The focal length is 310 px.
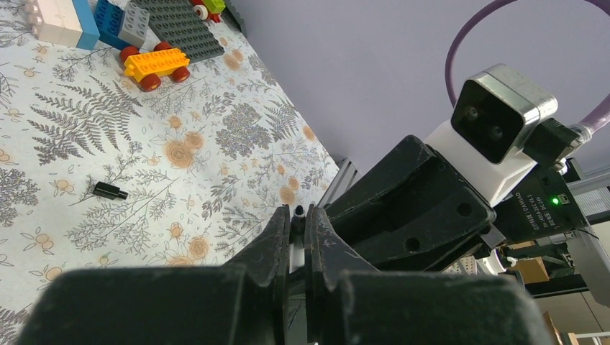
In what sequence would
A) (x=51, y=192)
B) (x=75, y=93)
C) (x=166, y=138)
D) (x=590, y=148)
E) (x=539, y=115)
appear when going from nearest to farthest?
(x=539, y=115) → (x=51, y=192) → (x=75, y=93) → (x=166, y=138) → (x=590, y=148)

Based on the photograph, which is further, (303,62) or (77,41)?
(303,62)

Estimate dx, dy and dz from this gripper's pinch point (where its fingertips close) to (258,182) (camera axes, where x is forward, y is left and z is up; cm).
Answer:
(40.9, 8.4, 0.7)

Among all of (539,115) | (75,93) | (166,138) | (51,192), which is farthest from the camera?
(166,138)

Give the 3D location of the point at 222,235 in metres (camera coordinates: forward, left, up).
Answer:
(0.455, 0.124, -0.088)

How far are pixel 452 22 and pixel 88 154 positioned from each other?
67.4 cm

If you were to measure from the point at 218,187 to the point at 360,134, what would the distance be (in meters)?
0.445

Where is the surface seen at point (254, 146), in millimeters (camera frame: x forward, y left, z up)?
(590, 99, 56)

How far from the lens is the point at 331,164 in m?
0.778

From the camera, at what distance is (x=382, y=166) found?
0.192m

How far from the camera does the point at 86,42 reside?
0.405 m

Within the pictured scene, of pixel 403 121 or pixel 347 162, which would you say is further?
pixel 347 162

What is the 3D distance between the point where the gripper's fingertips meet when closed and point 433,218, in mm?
74

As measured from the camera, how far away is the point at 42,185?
0.317 metres

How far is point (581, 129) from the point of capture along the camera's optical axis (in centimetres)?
15.8

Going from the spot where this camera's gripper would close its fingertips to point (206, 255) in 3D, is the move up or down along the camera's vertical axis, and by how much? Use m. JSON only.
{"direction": "down", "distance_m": 0.090}

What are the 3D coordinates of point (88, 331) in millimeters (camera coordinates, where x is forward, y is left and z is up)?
(30, 21, -15)

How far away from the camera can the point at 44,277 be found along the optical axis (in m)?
0.289

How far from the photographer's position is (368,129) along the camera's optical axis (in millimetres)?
794

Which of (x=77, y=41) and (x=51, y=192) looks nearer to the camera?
(x=51, y=192)

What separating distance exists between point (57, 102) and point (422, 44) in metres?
0.651

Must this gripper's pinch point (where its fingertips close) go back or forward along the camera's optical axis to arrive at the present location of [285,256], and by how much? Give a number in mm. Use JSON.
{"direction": "back", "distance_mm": 62}

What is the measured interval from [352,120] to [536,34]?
404 millimetres

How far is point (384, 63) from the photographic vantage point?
70.6cm

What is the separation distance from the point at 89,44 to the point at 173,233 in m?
0.279

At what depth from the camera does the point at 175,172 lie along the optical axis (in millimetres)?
441

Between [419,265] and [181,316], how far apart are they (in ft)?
0.562
